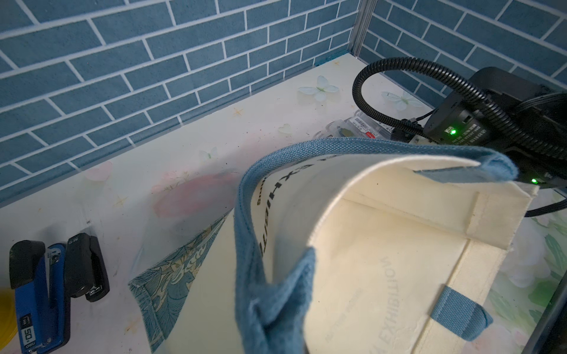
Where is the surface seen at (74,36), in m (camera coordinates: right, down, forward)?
(-0.326, -0.233, 0.321)

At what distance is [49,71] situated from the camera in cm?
33.0

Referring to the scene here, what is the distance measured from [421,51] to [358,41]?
0.687 ft

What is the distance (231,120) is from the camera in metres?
0.510

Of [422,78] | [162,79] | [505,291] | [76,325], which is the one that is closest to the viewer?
[76,325]

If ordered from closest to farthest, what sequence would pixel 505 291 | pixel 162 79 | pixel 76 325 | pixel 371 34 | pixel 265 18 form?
pixel 76 325 < pixel 505 291 < pixel 162 79 < pixel 265 18 < pixel 371 34

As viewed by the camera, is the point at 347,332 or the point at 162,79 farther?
the point at 162,79

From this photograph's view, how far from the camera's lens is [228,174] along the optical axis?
43.5 centimetres

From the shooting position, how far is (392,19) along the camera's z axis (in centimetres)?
60.8

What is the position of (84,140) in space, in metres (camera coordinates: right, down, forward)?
(-0.415, -0.101, 0.427)

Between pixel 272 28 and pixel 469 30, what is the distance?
486 millimetres

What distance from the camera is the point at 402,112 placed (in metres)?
0.552

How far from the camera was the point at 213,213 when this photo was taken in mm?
390

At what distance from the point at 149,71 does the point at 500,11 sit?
0.770 meters

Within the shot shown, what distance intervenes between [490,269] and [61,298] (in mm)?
558

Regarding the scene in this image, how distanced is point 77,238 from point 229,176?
0.879 feet

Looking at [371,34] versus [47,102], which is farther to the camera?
[371,34]

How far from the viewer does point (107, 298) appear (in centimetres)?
31.8

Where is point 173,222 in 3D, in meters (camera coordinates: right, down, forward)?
(-0.198, 0.059, 0.380)

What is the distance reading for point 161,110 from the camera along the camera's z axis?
1.570 ft

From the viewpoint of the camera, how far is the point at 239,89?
0.570 m

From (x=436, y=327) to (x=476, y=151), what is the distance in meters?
0.190

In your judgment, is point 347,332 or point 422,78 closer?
point 347,332
